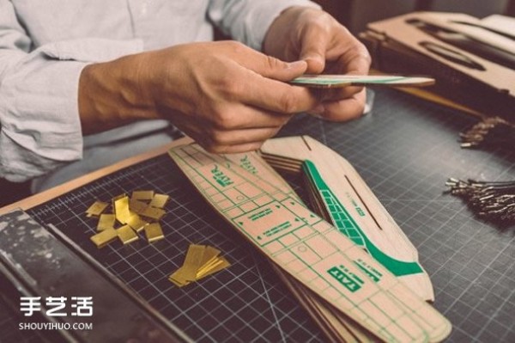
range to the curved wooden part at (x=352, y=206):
563 millimeters
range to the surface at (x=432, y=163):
646 millimeters
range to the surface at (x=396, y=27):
816 millimeters
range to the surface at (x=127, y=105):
573 millimeters
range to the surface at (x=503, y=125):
673 millimeters
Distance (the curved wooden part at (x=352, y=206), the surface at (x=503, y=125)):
197 millimeters
